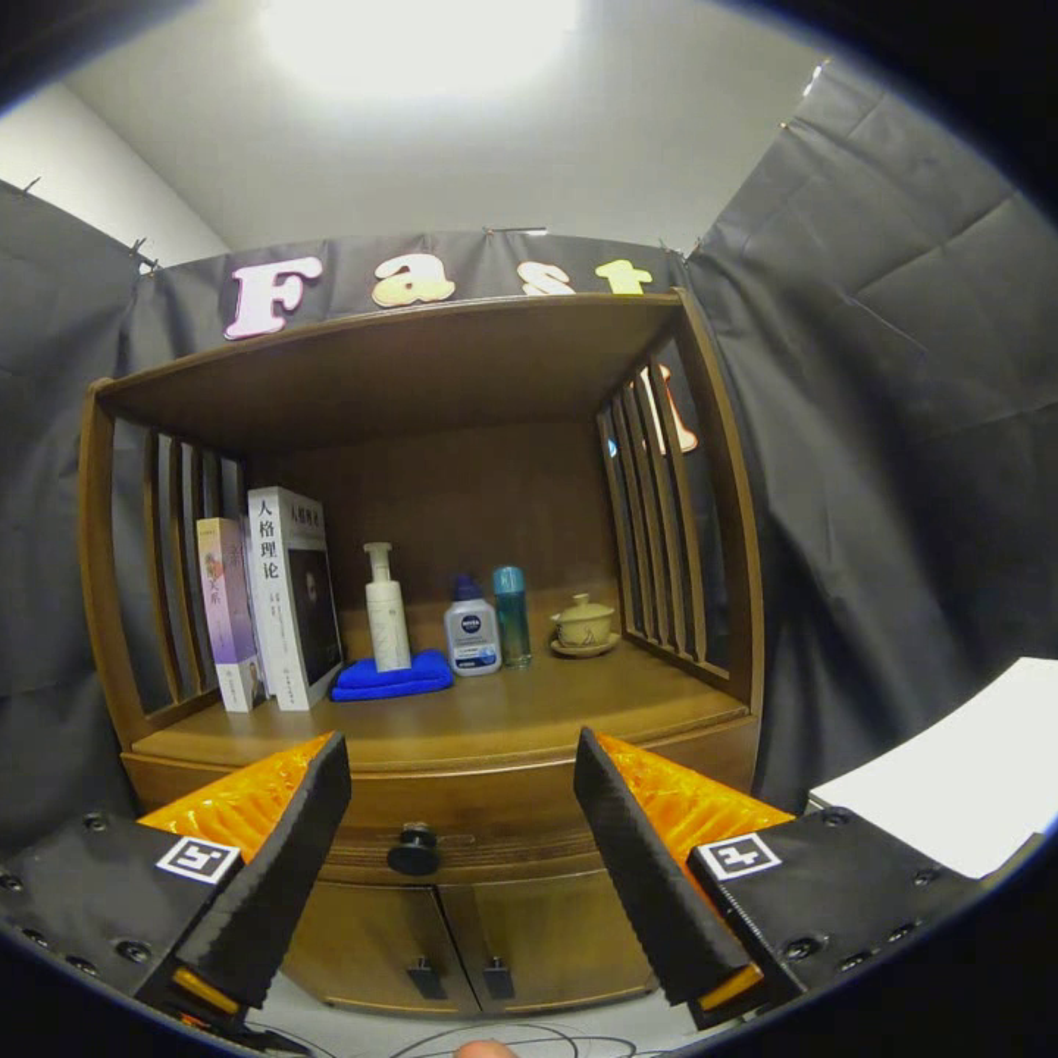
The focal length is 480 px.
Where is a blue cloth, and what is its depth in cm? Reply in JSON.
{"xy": [363, 685], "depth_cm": 48.5}
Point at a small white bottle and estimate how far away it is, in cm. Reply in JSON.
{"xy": [382, 589], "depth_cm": 55.5}
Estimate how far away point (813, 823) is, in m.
0.06
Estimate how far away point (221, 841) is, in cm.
7.3
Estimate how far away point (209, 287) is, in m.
1.26
